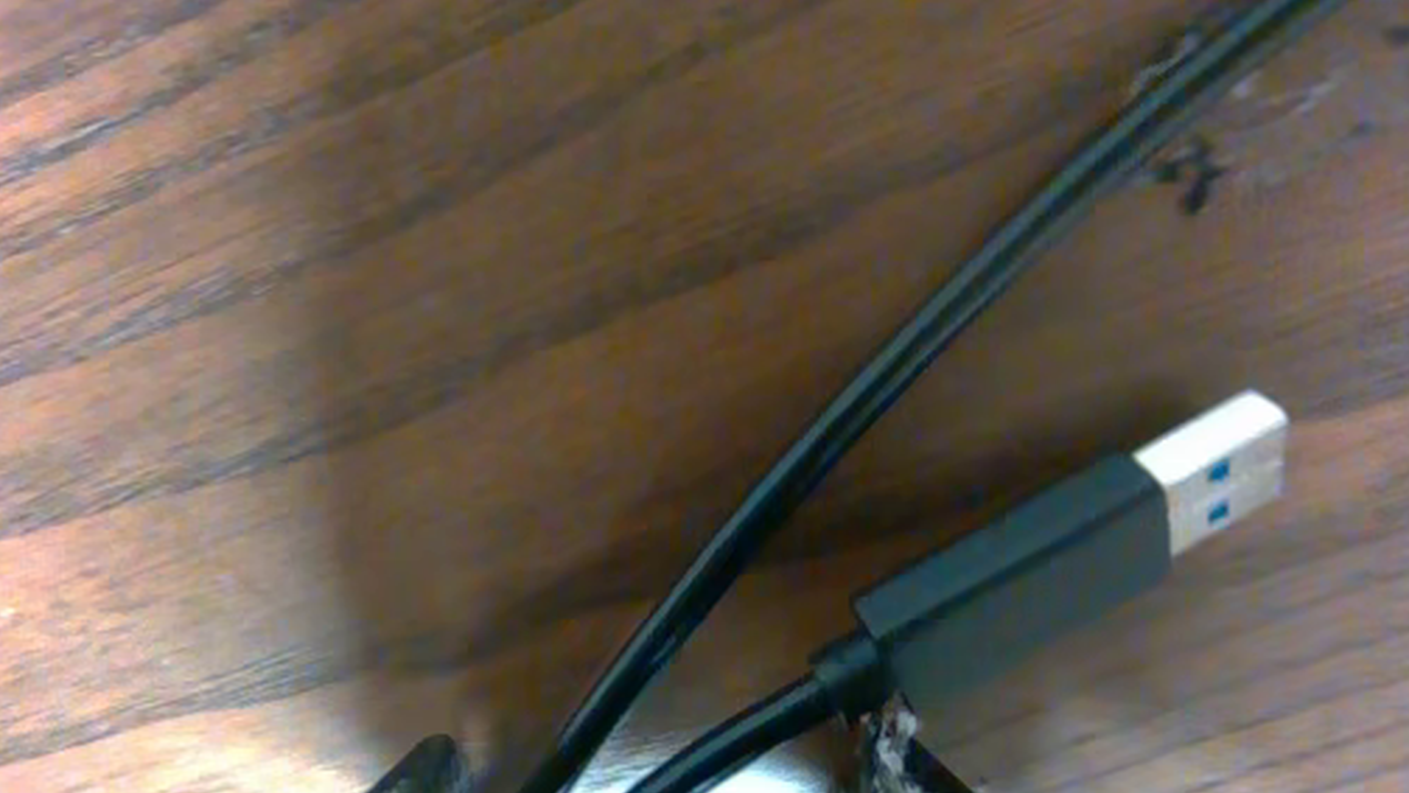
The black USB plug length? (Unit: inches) 1.9 inches
